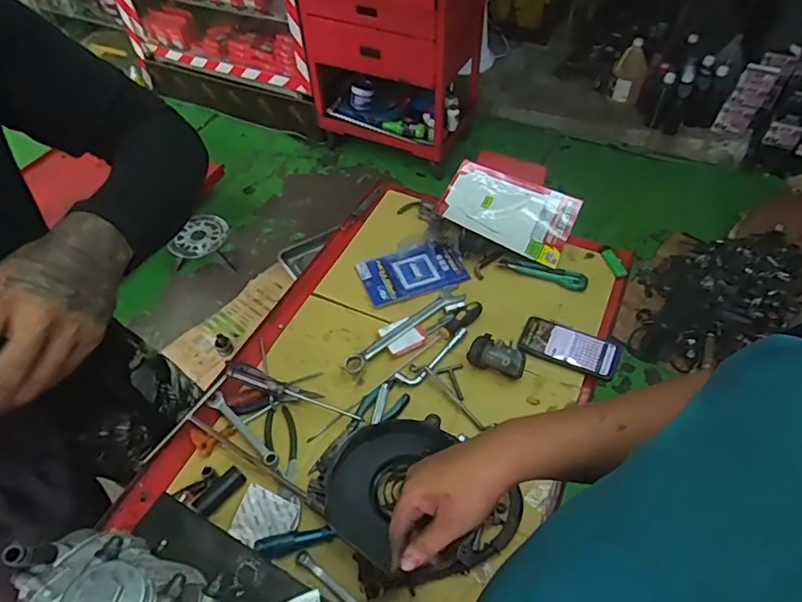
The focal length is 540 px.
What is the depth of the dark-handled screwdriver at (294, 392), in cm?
87.7
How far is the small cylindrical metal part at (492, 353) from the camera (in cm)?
92.5
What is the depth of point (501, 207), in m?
1.101
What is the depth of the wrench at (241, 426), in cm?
85.9
